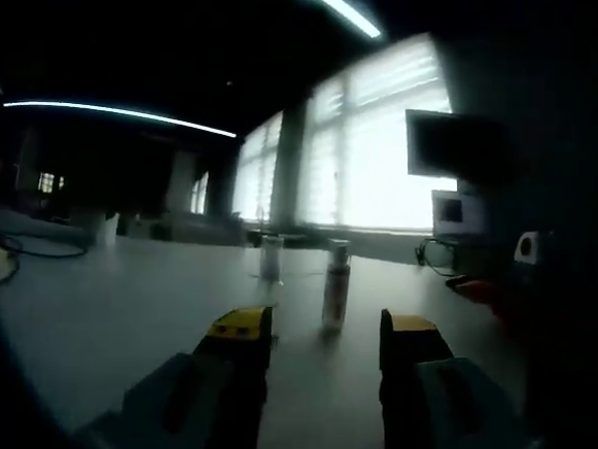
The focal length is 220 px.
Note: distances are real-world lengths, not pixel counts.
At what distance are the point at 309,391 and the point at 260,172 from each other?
3.52 meters

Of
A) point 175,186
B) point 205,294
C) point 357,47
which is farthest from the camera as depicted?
point 175,186

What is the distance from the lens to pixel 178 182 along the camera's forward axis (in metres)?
4.34

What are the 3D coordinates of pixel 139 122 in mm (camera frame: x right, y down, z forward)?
(-3287, -2001, 3181)

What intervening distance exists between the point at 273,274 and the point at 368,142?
185.5 centimetres

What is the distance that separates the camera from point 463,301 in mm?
349

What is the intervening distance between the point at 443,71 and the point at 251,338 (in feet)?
6.55

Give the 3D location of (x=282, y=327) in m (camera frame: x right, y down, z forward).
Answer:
(-0.024, 0.137, 0.267)

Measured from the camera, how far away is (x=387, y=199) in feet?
5.25

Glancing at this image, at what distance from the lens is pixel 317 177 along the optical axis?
2.31 metres

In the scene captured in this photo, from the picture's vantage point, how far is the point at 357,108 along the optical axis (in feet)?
6.32

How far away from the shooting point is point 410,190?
1.44 m

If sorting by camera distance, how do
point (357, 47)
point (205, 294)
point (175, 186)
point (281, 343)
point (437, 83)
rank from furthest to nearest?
point (175, 186) → point (357, 47) → point (437, 83) → point (205, 294) → point (281, 343)

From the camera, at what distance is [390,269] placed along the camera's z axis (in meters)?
0.83

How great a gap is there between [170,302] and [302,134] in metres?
2.71

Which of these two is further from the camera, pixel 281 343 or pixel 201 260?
pixel 201 260

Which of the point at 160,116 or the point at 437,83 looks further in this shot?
the point at 160,116

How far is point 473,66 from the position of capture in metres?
0.88

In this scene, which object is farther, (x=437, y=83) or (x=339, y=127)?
(x=339, y=127)

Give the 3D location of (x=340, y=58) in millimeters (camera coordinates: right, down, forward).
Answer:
(497, -2162, 2209)

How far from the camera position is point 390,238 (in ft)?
4.93

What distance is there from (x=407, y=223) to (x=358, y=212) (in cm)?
47.1

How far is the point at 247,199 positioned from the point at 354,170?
2.30m
